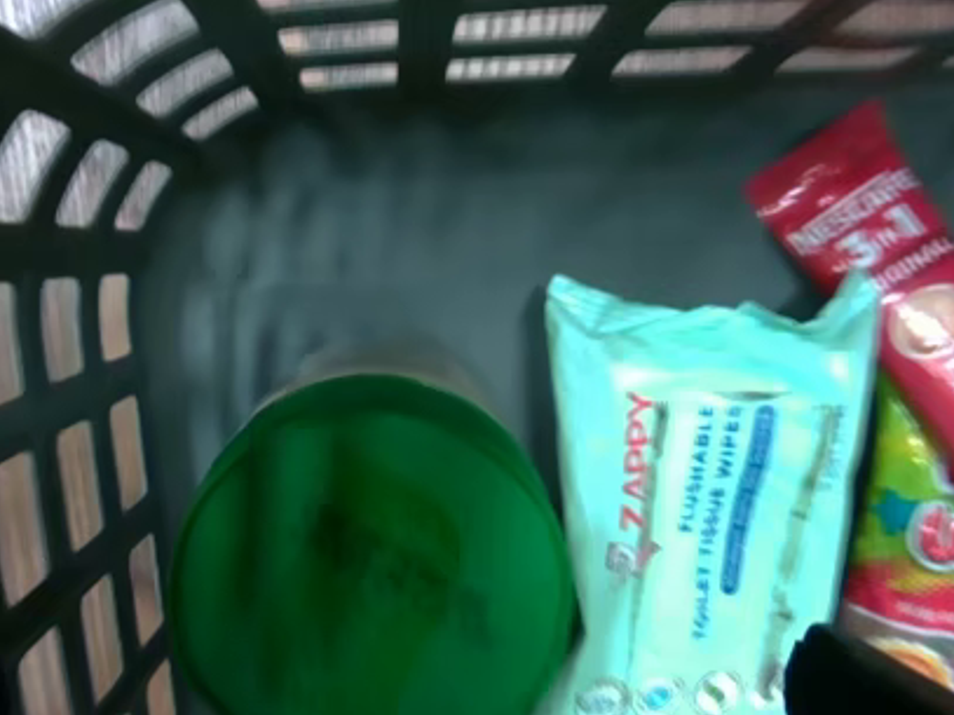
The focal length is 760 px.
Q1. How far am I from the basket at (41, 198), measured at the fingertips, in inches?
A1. approximately 4.1 in

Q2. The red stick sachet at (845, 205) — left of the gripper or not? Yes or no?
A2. no

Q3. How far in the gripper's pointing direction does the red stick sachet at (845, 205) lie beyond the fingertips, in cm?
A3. approximately 11.8 cm

